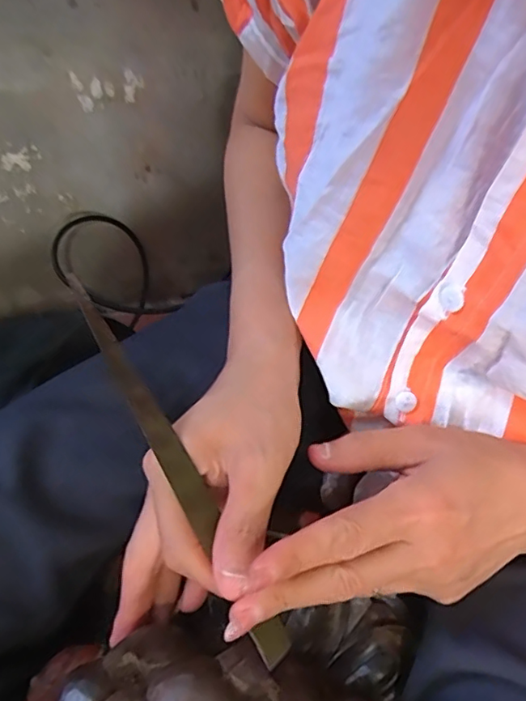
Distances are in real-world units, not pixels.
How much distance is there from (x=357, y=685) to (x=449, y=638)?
0.06 meters

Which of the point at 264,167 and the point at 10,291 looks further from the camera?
the point at 10,291

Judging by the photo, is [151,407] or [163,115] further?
[163,115]

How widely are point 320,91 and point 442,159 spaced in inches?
2.29

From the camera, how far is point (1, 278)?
604 millimetres

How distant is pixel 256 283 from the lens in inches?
11.90

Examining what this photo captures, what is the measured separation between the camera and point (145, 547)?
0.26 metres

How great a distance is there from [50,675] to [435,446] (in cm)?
21.2

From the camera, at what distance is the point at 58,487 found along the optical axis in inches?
11.13

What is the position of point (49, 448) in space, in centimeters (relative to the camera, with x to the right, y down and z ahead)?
(-11.3, 5.2, 28.7)

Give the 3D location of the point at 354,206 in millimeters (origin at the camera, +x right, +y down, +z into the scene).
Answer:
(41, -64, 240)

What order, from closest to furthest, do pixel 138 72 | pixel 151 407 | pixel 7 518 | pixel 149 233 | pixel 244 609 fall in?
pixel 244 609 < pixel 151 407 < pixel 7 518 < pixel 138 72 < pixel 149 233

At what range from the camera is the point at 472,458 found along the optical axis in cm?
25.3

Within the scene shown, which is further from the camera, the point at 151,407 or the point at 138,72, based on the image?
the point at 138,72

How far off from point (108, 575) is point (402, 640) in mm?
168

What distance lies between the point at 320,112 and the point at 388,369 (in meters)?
0.13

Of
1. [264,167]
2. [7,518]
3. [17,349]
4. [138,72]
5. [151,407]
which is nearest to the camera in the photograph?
[151,407]

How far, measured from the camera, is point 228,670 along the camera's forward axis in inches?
8.99

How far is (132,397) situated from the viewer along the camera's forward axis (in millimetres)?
242

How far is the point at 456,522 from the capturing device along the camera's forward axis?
0.23m

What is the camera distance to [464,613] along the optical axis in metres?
0.26

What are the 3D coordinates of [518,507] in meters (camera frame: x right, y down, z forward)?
(0.116, 0.071, 0.246)

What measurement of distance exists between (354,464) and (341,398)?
4.2 cm
